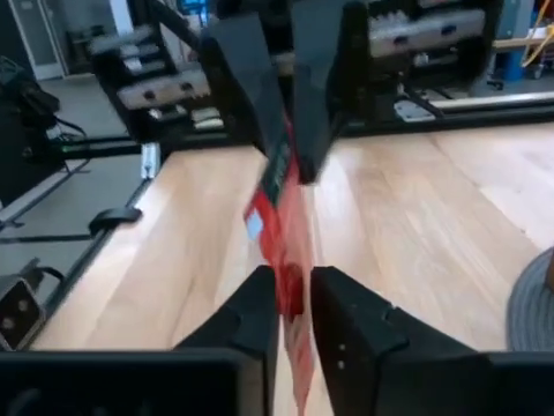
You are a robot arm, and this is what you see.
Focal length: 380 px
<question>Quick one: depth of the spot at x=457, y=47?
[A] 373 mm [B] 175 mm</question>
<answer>B</answer>
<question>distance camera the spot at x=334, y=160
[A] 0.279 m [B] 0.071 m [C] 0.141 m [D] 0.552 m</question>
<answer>D</answer>
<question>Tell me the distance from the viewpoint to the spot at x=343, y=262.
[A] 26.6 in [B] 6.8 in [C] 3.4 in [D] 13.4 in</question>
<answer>D</answer>
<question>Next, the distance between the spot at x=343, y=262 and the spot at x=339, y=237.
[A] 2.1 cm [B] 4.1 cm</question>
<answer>B</answer>
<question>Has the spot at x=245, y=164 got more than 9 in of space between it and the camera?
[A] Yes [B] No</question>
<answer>A</answer>
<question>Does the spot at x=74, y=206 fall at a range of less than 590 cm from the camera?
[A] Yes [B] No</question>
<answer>A</answer>
